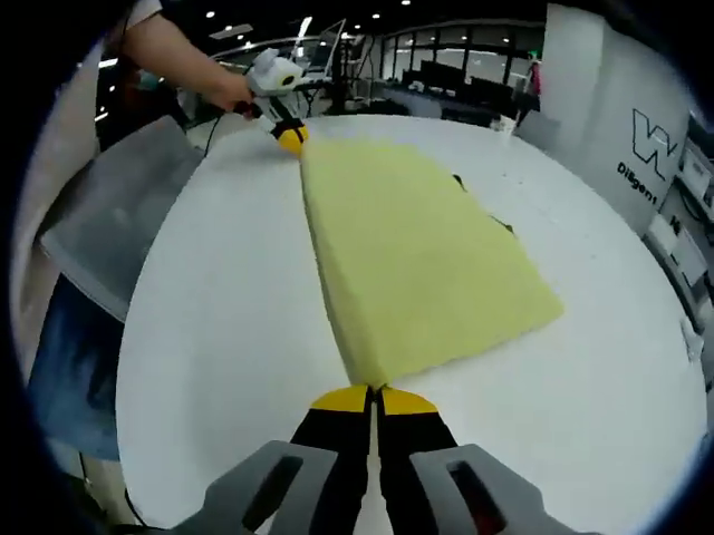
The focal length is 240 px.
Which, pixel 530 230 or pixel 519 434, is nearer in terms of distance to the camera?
pixel 519 434

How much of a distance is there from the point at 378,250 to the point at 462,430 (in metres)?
0.15

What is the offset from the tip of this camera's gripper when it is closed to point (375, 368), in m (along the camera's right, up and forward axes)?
(-0.008, 0.001, 0.009)

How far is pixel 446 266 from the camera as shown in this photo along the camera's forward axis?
19.3 cm

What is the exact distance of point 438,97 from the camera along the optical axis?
1.72 meters

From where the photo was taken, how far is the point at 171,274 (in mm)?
175

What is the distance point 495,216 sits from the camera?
268mm

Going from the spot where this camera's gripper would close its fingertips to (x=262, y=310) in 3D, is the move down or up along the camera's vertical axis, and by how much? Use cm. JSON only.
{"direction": "up", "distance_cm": 3.2}

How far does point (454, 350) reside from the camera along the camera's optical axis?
14.6cm

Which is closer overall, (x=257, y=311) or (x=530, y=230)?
(x=257, y=311)

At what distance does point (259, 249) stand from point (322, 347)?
4.56 inches

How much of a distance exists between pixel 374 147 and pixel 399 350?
36.8 centimetres

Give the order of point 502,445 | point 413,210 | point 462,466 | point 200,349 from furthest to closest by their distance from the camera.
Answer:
1. point 413,210
2. point 200,349
3. point 502,445
4. point 462,466

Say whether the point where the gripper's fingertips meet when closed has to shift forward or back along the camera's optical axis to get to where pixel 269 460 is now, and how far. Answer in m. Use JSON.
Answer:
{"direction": "back", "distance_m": 0.079}

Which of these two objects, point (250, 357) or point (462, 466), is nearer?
point (462, 466)

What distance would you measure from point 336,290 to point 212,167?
395 mm

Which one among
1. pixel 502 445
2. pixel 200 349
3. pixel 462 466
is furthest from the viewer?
pixel 200 349

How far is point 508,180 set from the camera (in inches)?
14.47

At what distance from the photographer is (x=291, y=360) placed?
140mm

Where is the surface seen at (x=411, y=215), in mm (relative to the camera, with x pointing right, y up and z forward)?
(43, 67, 241)

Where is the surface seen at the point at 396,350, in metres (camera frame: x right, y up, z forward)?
(0.017, -0.045, 0.143)

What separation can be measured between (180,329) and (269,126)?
31.8 centimetres

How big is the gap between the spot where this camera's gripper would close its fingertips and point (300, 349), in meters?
0.06

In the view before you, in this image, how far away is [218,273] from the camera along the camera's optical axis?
0.18 m

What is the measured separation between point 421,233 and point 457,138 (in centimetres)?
47.8

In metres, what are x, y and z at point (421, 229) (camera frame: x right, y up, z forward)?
(0.051, 0.050, 0.227)

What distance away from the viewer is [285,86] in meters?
0.27
